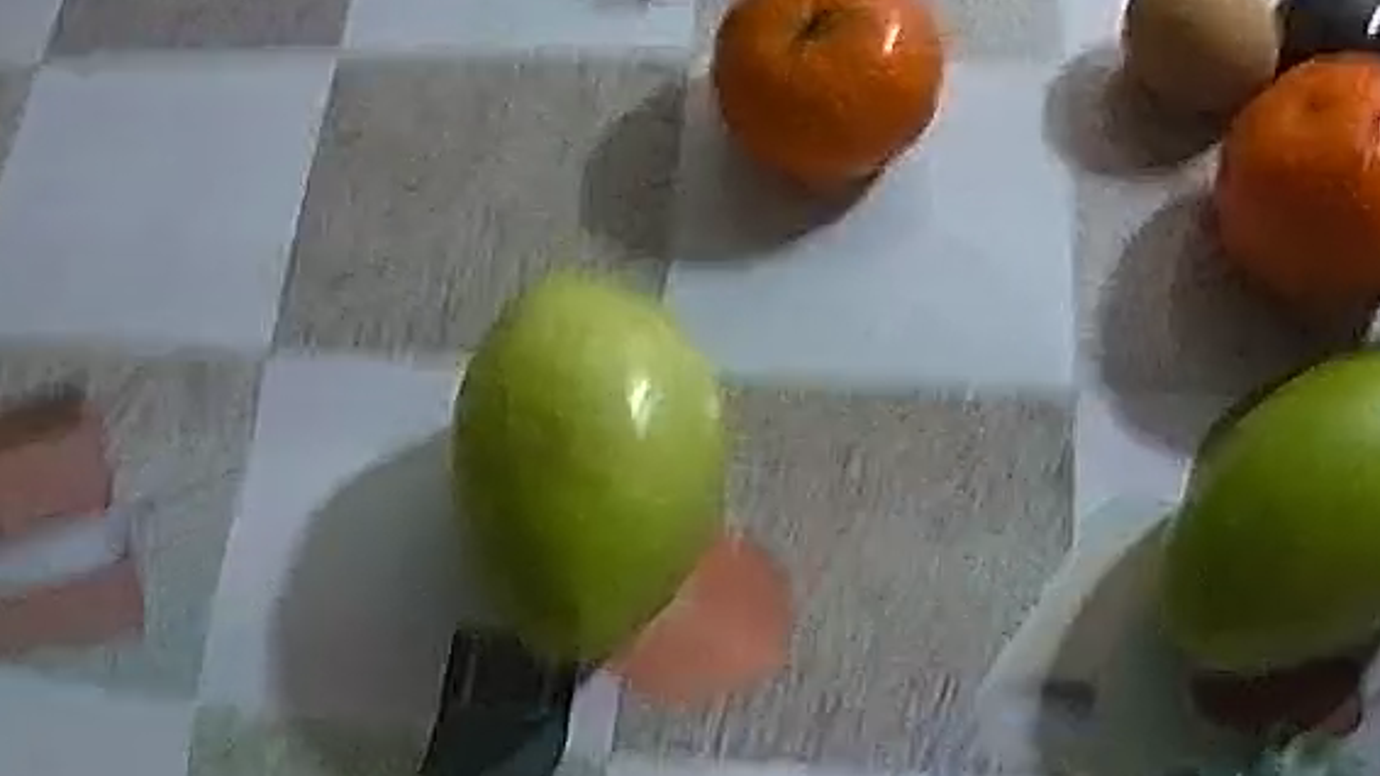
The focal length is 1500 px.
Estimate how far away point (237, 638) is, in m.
0.223
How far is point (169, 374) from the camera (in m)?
0.243
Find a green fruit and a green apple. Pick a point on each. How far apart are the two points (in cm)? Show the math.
Green fruit: pixel (1337, 499), depth ~ 18.1 cm
Green apple: pixel (593, 411), depth ~ 19.5 cm
Difference in the image plane ~ 9.9 cm
Depth difference = 19.5 - 18.1 = 1.4 cm
Distance = sqrt(difference in the image plane**2 + depth difference**2) = sqrt(9.9**2 + 1.4**2) = 10.0 cm
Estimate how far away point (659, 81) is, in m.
0.256
